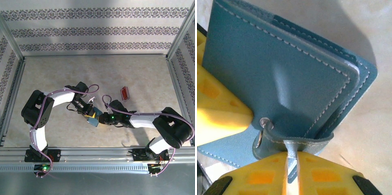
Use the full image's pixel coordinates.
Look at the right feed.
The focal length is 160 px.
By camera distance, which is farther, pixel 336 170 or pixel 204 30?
pixel 204 30

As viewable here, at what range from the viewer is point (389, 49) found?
7.2cm

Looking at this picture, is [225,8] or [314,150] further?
[314,150]

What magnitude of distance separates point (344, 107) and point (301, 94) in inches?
0.96

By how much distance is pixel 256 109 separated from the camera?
0.086m

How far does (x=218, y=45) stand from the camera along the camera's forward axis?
0.243 feet

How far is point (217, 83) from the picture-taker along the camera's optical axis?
0.080 m

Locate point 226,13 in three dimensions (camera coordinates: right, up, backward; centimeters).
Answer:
(-2.9, 3.6, -6.7)

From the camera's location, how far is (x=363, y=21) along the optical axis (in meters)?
0.078

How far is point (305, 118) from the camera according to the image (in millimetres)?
84

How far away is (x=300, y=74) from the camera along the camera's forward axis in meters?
0.074

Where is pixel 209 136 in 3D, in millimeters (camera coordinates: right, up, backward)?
(-43, -20, -79)

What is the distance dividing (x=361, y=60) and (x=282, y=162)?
61 mm

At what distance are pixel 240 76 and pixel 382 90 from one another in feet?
0.224

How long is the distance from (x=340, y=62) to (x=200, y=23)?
0.238 meters

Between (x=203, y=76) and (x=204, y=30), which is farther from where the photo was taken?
(x=204, y=30)

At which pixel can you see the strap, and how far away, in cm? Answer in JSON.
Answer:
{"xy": [298, 142], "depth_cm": 8.3}

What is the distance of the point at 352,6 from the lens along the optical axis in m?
0.081
